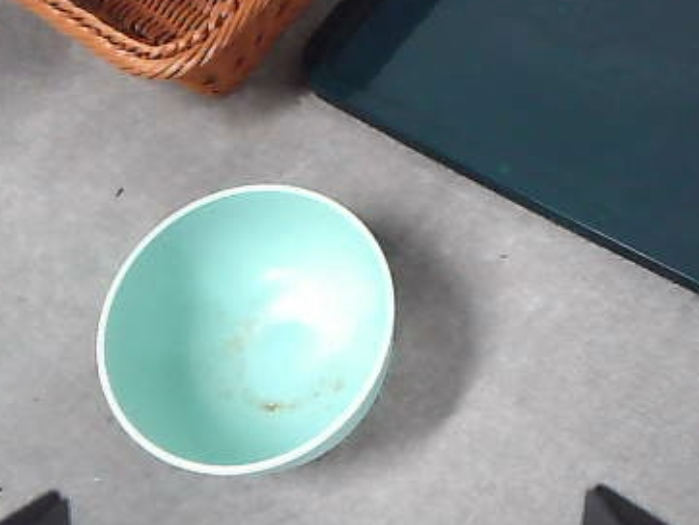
<question>Need to know the nearer one: the point at (624, 510) or the dark flat tray located at (649, 78).</question>
<answer>Looks like the point at (624, 510).</answer>
<question>how far behind the point at (657, 446), depth-wise, is the point at (165, 176)? In mm, please.</question>
<answer>Just about 112 mm.</answer>
<question>Could you check if the point at (593, 276) is closer to the camera than 200 mm?</question>
<answer>No</answer>
<question>I want the one farther from the camera, the point at (134, 188) or the point at (111, 483).</question>
<answer>The point at (134, 188), I'd say.</answer>
<question>Guess how far the point at (475, 24) is from the lens. In mm, please.</question>
<answer>I'd say 435 mm.</answer>
<question>The point at (624, 510) to the dark flat tray located at (649, 78), how far? In mm, please.</question>
<answer>It comes to 324 mm.</answer>
<question>Say how far the point at (134, 188) is from the point at (657, 446). In mm, please.</question>
<answer>Somewhere around 274 mm.</answer>
